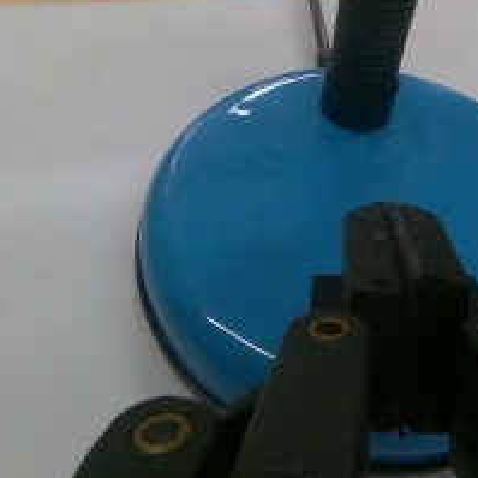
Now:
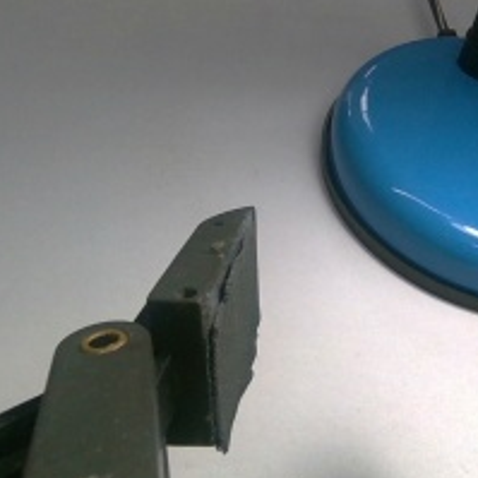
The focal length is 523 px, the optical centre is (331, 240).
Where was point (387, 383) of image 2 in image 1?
out of view
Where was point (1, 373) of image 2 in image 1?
out of view
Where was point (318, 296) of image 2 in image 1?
hidden
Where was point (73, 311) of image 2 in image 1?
out of view
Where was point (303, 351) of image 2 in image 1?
out of view
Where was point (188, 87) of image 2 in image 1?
out of view
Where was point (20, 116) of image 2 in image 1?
out of view
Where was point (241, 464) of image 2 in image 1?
out of view
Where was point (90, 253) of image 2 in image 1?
out of view
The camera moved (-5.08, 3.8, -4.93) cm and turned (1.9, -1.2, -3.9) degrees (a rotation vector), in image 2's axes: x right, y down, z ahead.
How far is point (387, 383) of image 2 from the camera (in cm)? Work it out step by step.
In image 1: out of view, so can't triangulate
Estimated depth ≈ 15.5 cm
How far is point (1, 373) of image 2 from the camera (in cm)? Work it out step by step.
In image 1: out of view, so can't triangulate
Estimated depth ≈ 14.0 cm
